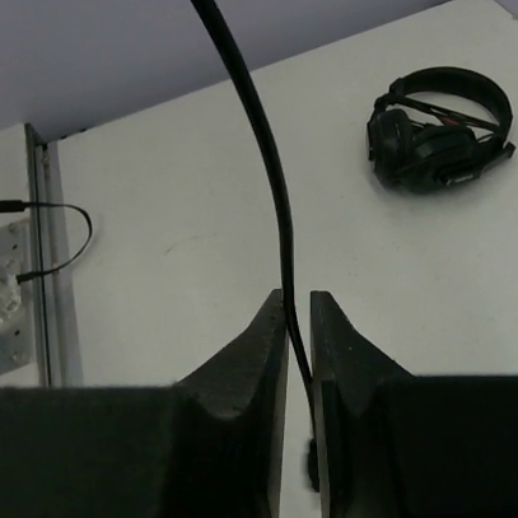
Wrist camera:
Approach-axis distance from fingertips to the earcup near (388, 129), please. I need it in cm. 35.6
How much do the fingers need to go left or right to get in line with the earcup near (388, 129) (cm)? right 9.7
